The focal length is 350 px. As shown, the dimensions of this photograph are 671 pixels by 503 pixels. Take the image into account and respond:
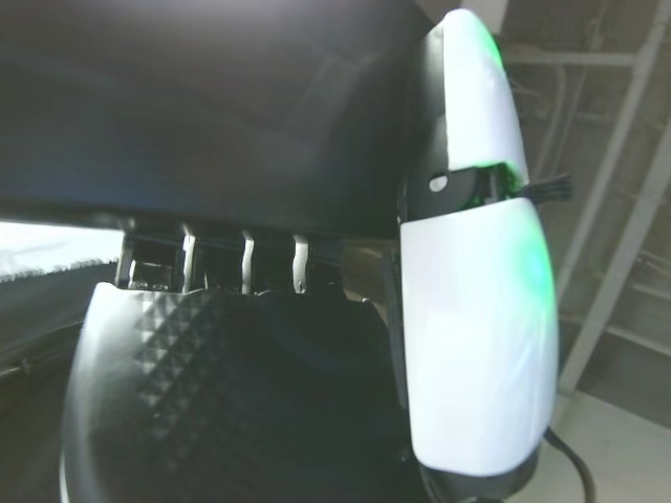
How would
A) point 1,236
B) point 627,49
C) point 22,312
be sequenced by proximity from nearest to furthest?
point 1,236
point 22,312
point 627,49

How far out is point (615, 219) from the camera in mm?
1865

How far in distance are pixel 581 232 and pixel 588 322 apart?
62.7 cm

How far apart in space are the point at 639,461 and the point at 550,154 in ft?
6.320

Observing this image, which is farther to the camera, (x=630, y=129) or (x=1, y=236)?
(x=630, y=129)

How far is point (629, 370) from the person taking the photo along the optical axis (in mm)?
2170

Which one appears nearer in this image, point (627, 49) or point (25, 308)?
point (25, 308)

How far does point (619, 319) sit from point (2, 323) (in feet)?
8.807

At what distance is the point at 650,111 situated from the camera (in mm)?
1606

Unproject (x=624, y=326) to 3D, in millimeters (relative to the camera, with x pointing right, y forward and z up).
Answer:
(1680, 2064, -303)

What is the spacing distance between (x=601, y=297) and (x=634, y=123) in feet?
3.176

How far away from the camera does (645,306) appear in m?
1.964

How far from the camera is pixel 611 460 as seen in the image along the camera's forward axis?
2.086m

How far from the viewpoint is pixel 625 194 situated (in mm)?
1805

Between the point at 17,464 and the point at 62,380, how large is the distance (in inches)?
4.96

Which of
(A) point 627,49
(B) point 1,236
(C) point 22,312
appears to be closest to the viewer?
(B) point 1,236

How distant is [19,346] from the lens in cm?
52.8

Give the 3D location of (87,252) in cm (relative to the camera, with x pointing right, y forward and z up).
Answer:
(-30.8, 40.8, 2.9)

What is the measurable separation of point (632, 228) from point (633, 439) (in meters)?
1.366

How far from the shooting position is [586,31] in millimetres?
1617

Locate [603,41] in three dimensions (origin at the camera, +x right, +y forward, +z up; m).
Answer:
(1.221, 1.595, 1.117)

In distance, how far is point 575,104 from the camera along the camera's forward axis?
70.48 inches
